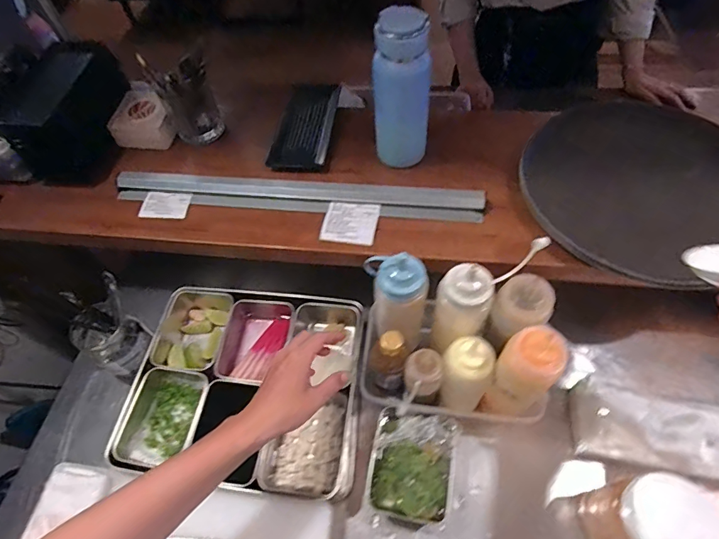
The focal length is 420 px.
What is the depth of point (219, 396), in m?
0.626
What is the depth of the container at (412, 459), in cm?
57.7
